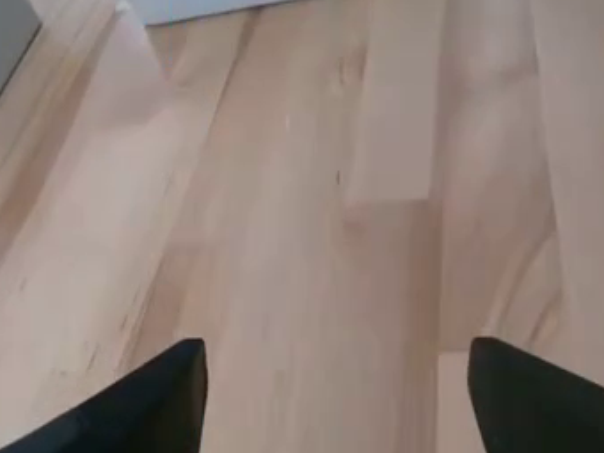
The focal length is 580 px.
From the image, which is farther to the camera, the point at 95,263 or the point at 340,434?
the point at 95,263

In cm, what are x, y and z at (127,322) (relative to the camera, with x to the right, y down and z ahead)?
(-8.5, 4.7, 27.5)

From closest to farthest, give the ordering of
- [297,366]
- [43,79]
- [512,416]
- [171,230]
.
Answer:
[512,416] → [297,366] → [171,230] → [43,79]

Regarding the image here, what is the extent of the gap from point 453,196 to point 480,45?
112mm

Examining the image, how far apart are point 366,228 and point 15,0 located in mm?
410

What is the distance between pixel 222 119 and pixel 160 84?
0.250ft

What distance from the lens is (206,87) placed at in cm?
38.5

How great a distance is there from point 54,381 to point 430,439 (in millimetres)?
176

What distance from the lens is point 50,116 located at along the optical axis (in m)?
0.43

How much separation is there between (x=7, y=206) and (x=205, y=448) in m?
0.24

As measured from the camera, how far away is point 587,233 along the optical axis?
23.5cm

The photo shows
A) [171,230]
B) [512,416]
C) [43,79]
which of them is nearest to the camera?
[512,416]

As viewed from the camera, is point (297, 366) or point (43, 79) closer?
point (297, 366)

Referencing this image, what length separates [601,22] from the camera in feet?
1.03

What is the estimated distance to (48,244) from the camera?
1.089ft

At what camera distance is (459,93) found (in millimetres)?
311

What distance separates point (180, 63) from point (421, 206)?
0.23 m

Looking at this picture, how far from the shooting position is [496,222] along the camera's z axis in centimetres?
25.1

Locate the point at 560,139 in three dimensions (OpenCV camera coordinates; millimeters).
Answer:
(119, -40, 270)

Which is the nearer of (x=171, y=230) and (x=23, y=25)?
(x=171, y=230)

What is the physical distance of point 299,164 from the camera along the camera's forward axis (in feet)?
1.02

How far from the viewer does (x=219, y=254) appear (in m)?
0.29

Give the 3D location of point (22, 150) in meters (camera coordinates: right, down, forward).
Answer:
(-0.199, -0.054, 0.408)
